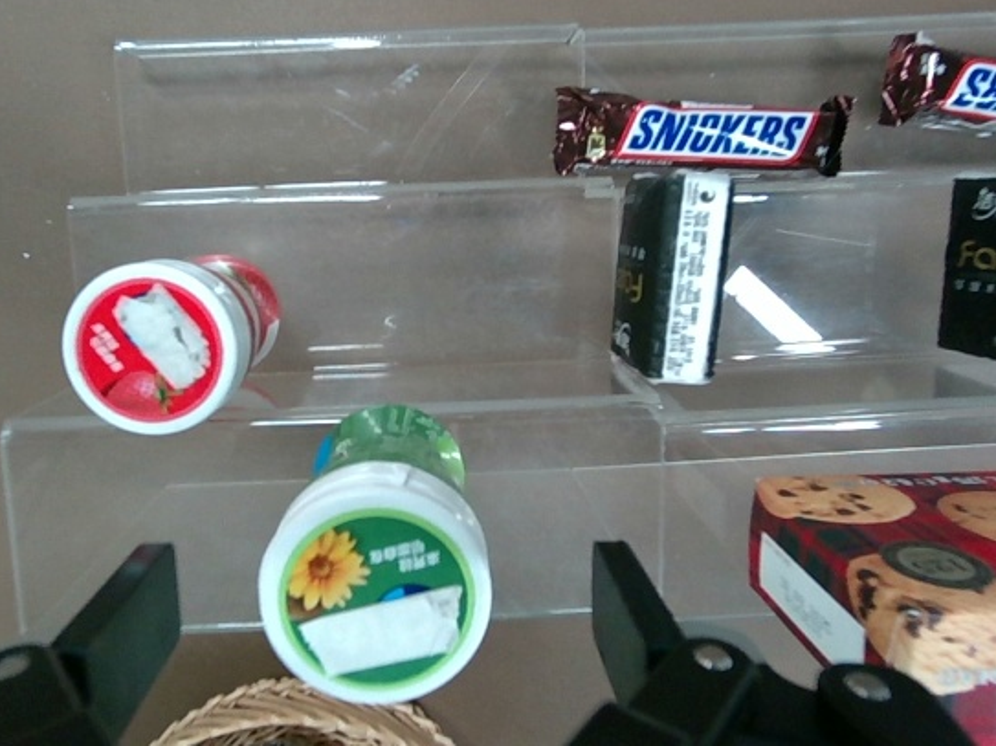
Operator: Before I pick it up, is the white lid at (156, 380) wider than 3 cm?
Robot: Yes
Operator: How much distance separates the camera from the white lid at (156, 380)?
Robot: 22.0 cm
